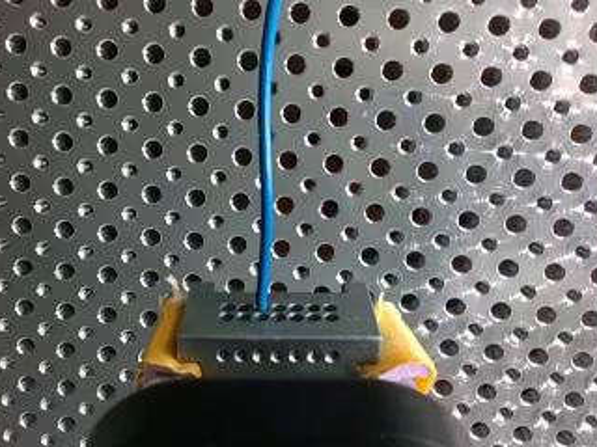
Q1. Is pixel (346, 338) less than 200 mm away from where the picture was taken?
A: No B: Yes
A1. B: Yes

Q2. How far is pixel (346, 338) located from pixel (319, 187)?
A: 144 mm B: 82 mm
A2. A: 144 mm

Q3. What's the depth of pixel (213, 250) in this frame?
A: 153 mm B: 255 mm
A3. B: 255 mm

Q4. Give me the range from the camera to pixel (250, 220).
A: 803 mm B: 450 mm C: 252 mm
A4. C: 252 mm

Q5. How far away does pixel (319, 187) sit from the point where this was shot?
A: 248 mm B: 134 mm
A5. A: 248 mm

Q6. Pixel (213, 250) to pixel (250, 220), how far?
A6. 22 mm

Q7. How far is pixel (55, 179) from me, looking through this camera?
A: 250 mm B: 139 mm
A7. A: 250 mm

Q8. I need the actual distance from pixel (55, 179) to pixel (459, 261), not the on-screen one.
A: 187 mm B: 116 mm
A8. A: 187 mm

